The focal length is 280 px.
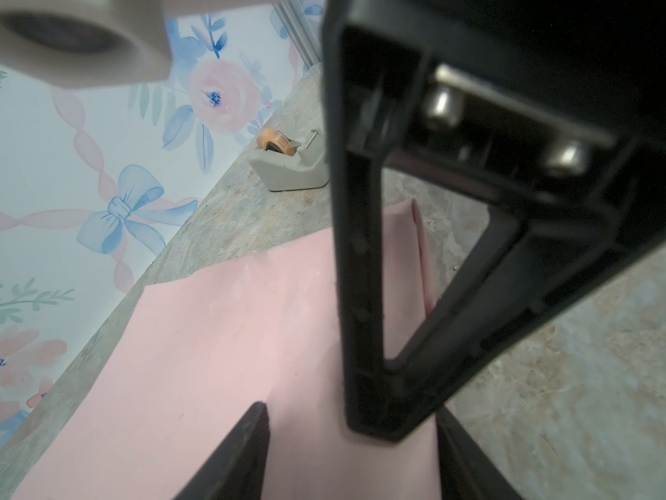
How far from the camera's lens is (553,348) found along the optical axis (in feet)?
0.417

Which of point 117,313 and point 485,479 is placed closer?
point 485,479

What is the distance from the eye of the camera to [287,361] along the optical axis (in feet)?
0.350

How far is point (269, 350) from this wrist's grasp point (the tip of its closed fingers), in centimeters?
4.2

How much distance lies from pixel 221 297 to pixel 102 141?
46.0cm

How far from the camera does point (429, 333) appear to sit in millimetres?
67

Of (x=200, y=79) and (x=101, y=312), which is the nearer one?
(x=101, y=312)

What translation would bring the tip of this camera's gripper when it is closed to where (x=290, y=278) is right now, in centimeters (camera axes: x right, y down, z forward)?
(-2.4, -4.1, 3.6)

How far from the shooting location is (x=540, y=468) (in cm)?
10.7

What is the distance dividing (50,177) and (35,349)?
0.231 meters

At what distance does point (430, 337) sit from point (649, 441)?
0.361 ft

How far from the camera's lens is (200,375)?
5.27 inches

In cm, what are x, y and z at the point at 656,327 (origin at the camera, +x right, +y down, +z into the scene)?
(14.1, 3.1, 11.2)

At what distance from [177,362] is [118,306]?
0.411m

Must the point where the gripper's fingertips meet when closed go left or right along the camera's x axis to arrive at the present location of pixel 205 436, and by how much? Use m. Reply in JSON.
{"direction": "left", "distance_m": 0.056}

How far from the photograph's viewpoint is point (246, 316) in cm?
13.8

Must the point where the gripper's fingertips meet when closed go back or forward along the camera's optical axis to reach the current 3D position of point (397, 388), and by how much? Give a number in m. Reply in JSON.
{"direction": "back", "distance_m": 0.023}

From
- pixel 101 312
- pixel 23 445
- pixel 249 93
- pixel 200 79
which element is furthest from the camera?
pixel 249 93

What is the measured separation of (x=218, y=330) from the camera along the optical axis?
145 millimetres

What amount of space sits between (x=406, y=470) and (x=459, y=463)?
1.4 cm

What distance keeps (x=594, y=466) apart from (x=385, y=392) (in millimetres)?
104

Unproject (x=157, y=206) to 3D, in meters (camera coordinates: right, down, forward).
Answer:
(-0.306, -0.071, 0.516)

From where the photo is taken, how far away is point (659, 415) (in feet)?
0.321

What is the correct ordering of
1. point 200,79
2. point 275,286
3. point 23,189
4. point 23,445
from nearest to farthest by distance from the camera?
point 275,286 < point 23,445 < point 23,189 < point 200,79

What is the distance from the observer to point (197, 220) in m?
0.490

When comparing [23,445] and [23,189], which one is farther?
[23,189]

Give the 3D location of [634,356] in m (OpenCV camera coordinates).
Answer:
(0.130, 0.042, 0.110)
